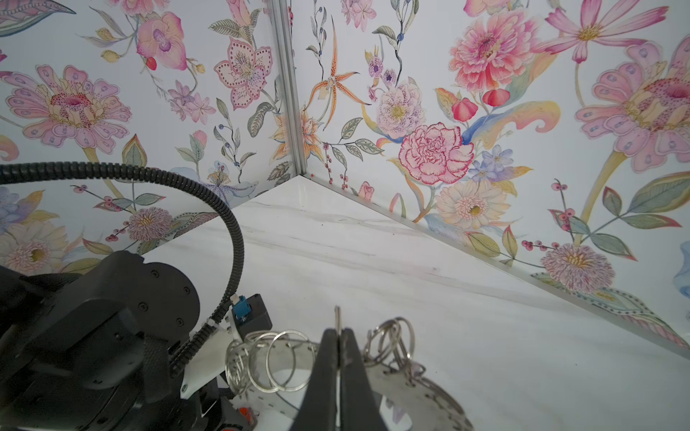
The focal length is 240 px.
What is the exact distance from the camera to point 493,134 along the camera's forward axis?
439 mm

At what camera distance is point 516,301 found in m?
0.415

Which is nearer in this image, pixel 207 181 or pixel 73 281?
pixel 73 281

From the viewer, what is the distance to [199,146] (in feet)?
2.015

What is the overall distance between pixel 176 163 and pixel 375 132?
493 mm

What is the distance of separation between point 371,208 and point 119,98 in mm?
596

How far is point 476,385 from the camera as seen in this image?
0.319 metres

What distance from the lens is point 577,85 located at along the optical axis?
344mm

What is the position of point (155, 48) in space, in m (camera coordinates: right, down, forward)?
(-0.369, -0.297, 0.491)

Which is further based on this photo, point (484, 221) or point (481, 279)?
point (484, 221)

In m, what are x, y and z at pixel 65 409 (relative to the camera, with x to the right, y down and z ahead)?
(-0.153, 0.109, 0.137)

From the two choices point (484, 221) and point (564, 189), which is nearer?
point (564, 189)

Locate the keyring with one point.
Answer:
(410, 391)

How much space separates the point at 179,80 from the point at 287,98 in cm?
28.5

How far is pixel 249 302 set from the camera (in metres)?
0.267

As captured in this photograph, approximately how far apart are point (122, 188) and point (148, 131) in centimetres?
13.0

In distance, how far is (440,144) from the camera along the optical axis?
0.509 meters

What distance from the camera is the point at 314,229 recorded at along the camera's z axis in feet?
1.919
